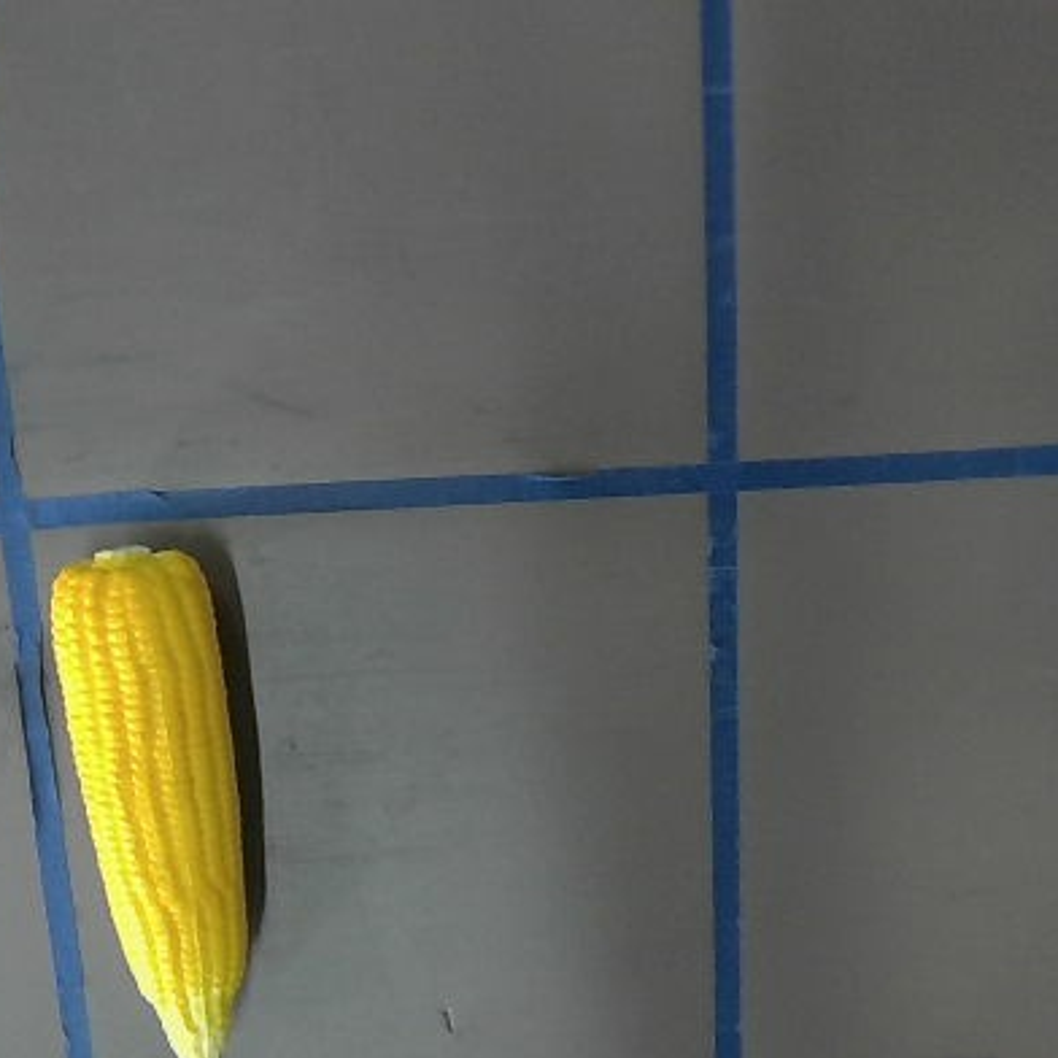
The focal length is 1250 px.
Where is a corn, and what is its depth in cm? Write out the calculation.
Position in the image: (133, 619)
Edges: (90, 821), (240, 796)
Size in pixels = sqrt((240 - 90)^2 + (821 - 796)^2) = 152 px
Real size ≈ 4.8 cm
Distance from the camera = focal length * real size / size in pixels = 1250 * 4.8 / 152 = 39.5 cm
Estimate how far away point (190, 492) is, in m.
0.422
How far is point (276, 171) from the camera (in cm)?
39.9
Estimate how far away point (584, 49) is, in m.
0.390
